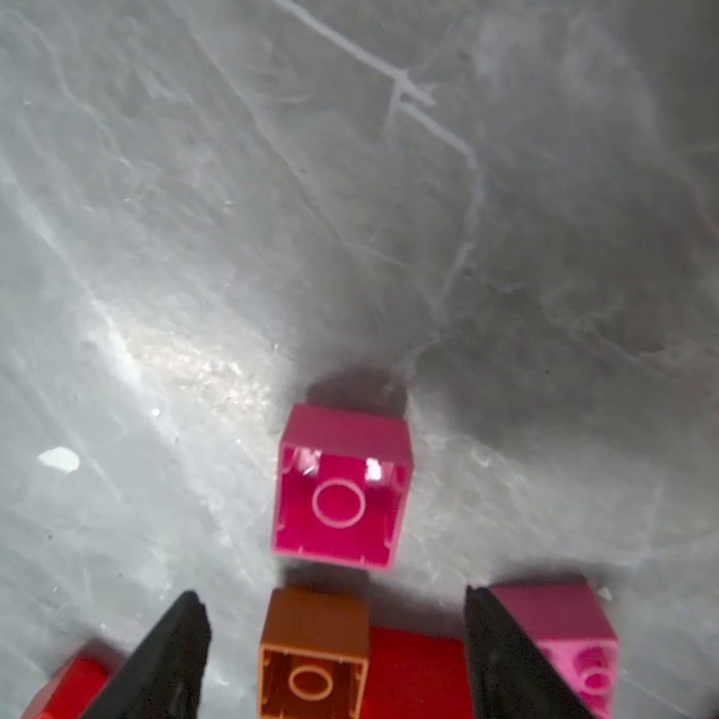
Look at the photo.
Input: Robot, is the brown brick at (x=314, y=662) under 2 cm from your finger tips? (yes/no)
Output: no
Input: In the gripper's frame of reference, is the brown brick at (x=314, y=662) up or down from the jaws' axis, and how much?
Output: down 4.5 cm
